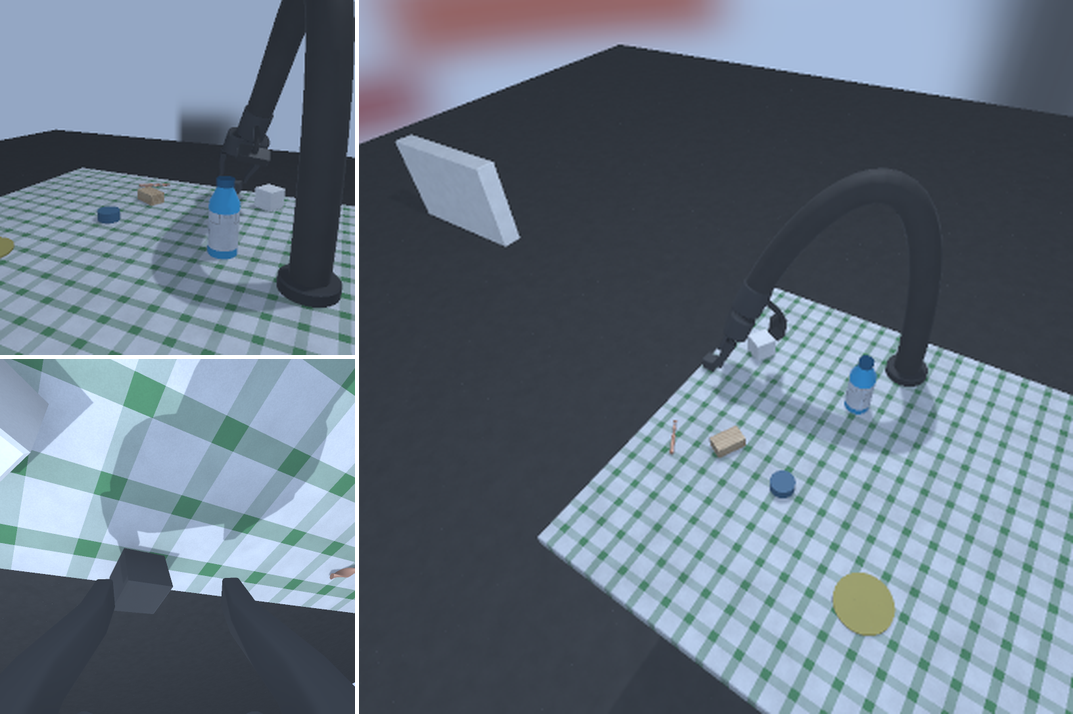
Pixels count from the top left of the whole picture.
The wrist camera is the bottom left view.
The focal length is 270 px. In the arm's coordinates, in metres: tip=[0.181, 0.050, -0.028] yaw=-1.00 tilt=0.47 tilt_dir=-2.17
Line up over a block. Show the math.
Block: at (140, 581)
Going straight down, the gripper lands at: (153, 538)
Error right in the image: about -0.013 m
Error up in the image: about -0.006 m
Image right, in the arm's axes = (cos(yaw), sin(yaw)) = (cos(-1.00), sin(-1.00)) = (0.540, -0.841)
Image up, in the arm's axes = (-sin(yaw), cos(yaw)) = (0.841, 0.540)
Move = error right * image right + error up * image up = -0.013 * (0.540, -0.841) + (-0.006) * (0.841, 0.540) = (-0.012, 0.008) m
Target = tip + move = (0.181, 0.050) + (-0.012, 0.008) = (0.169, 0.058) m
Length of the move = sqrt((-0.012)^2 + 0.008^2) = 0.014 m
Lined up already (within 0.02 m)? 0.014 < 0.02, so yes
